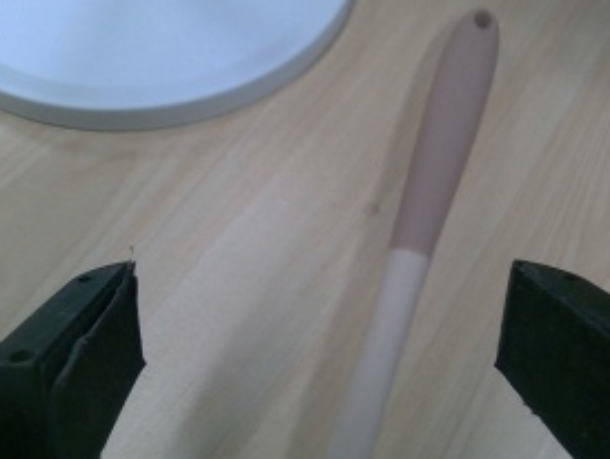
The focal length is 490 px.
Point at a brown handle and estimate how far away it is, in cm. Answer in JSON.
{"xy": [468, 59], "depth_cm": 21.6}
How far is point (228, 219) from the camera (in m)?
0.182
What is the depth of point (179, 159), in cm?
18.9
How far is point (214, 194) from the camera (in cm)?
18.5
